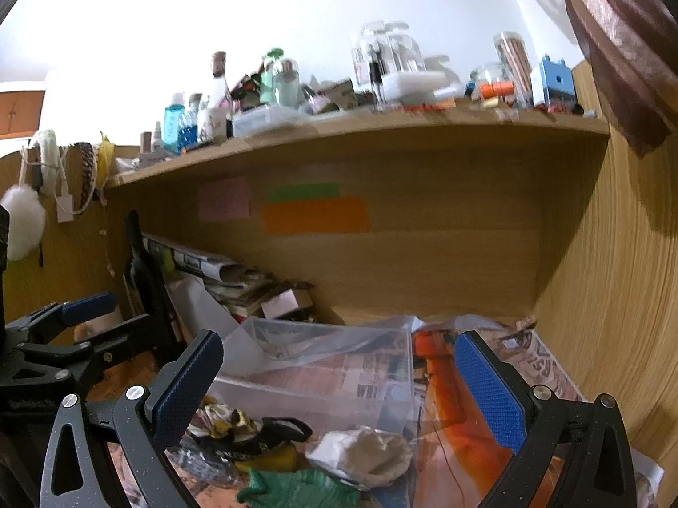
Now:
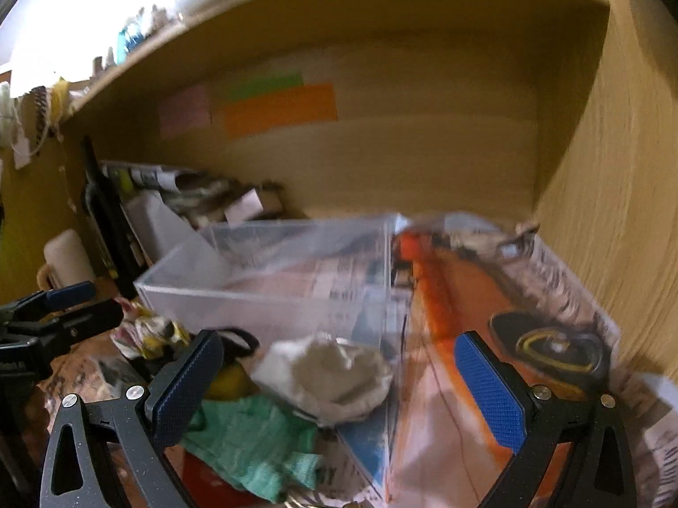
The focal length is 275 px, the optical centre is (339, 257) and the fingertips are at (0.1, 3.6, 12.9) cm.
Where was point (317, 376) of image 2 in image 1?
[359, 455]
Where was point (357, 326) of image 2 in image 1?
[382, 415]
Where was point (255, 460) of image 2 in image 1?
out of view
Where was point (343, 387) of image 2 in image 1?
[376, 462]
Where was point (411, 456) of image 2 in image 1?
out of view
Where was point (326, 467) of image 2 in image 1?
out of view
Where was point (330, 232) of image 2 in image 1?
[356, 331]
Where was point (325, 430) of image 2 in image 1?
[364, 492]
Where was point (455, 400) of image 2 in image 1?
[458, 469]
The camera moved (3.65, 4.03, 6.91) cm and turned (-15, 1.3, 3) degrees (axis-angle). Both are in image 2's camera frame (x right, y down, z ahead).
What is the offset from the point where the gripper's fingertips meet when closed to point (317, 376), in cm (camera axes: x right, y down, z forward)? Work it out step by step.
Same point in image 1: (359, 455)
Lens distortion: too large to triangulate
Depth by eye ≈ 16.0 cm
Right of the camera ≈ -1.3 cm
Down from the camera ≈ 7.4 cm
Offset = (right, down, depth) − fingertips = (-1.3, 7.4, 16.0) − (0.1, 3.6, 12.9) = (-1.4, 3.8, 3.1) cm
Between the fingers? no
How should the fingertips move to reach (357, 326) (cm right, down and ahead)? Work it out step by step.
Same point in image 1: (382, 415)
Lens distortion: too large to triangulate
Depth by eye ≈ 21.0 cm
Right of the camera = (x − centre x) × depth ÷ focal length = (357 − 339) × 21.0 ÷ 275 = 1.4 cm
Down from the camera = (y − centre y) × depth ÷ focal length = (326 − 257) × 21.0 ÷ 275 = 5.3 cm
Offset = (right, down, depth) − fingertips = (1.4, 5.3, 21.0) − (0.1, 3.6, 12.9) = (1.3, 1.7, 8.1) cm
Between the fingers? no
